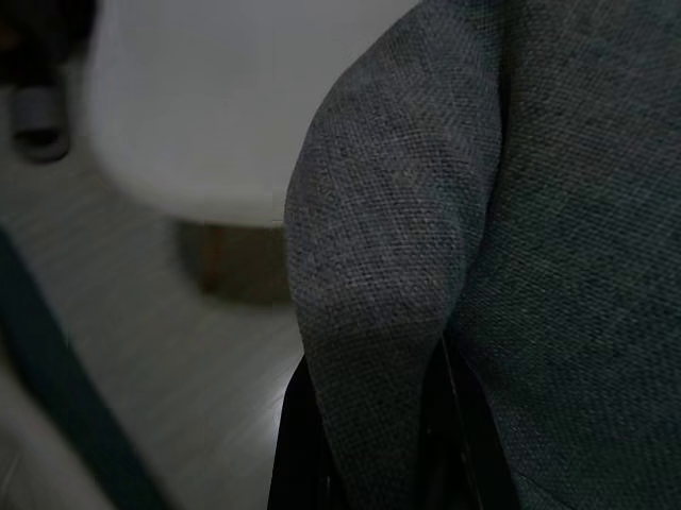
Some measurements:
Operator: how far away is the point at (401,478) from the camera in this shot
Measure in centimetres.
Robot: 6.4
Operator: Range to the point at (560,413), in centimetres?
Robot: 8.3
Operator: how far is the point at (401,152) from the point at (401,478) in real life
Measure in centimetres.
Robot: 5.2
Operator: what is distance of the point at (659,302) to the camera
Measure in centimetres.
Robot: 7.1
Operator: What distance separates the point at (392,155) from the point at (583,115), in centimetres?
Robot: 3.4
